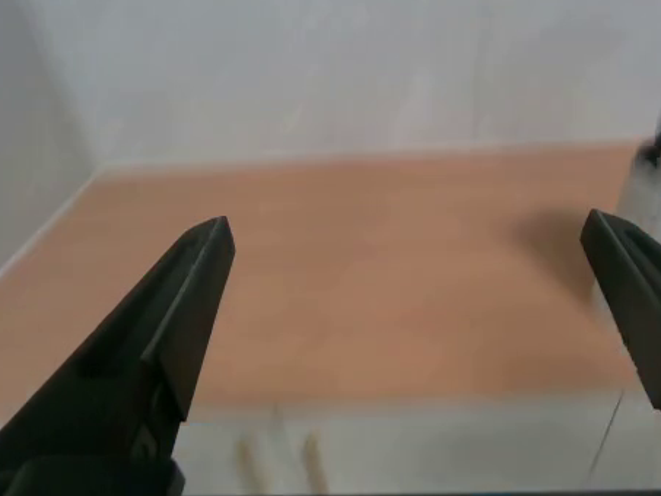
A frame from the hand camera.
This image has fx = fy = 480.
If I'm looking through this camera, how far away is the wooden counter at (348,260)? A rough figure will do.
66 cm.

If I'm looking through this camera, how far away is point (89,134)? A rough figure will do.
94 cm.

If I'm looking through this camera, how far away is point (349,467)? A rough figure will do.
65 cm.

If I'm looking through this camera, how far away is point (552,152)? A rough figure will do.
90 cm.

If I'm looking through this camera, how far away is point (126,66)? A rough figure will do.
93 cm.

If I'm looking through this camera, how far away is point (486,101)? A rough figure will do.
91 cm.

